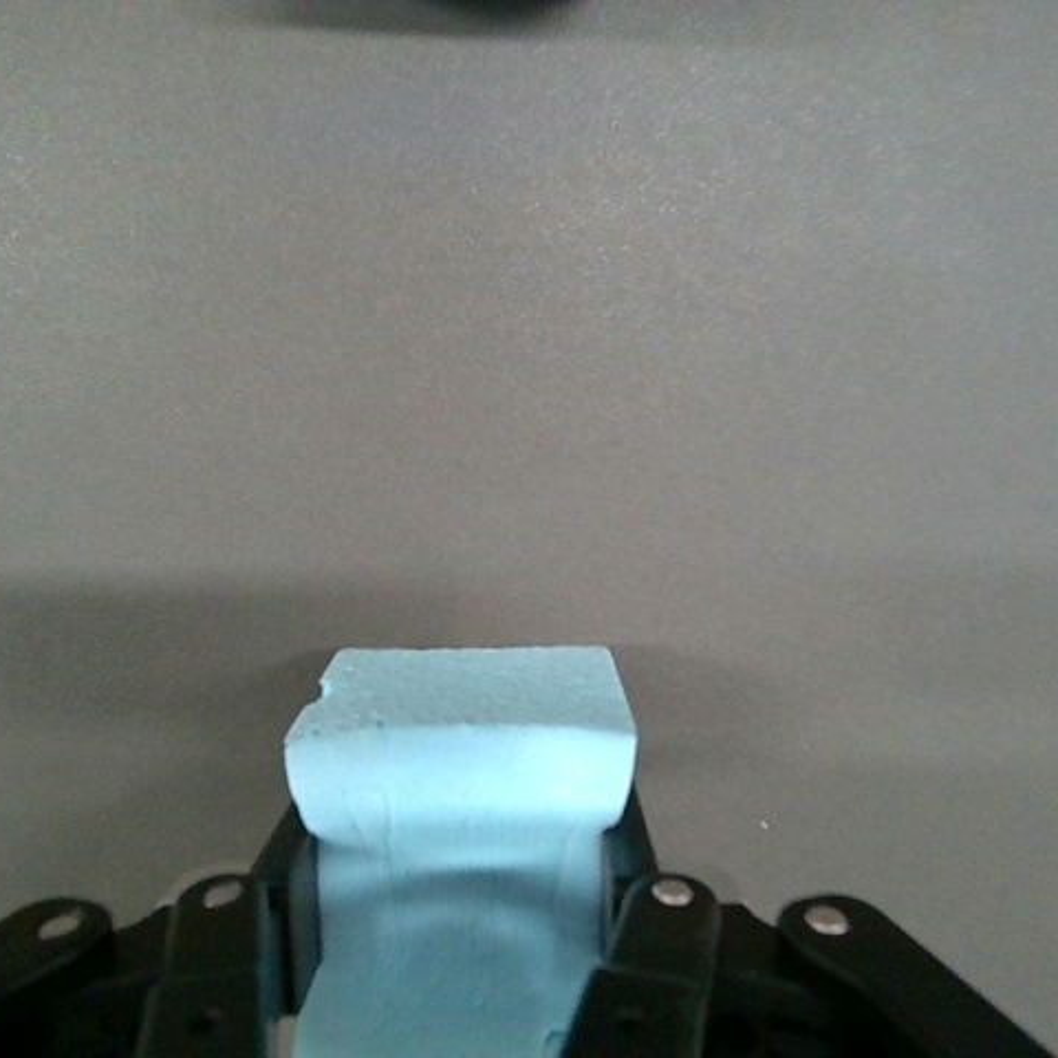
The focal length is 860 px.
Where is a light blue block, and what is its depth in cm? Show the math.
Pixel: (459, 776)
Edge pixels: (320, 853), (598, 853)
Span in the image = 598 - 320 = 278 px
Actual span ≈ 4.4 cm
Depth = focal length * actual span / span in the image = 860 * 4.4 / 278 = 13.6 cm
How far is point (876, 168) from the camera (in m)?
0.202
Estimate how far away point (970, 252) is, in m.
0.207
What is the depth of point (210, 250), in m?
0.191
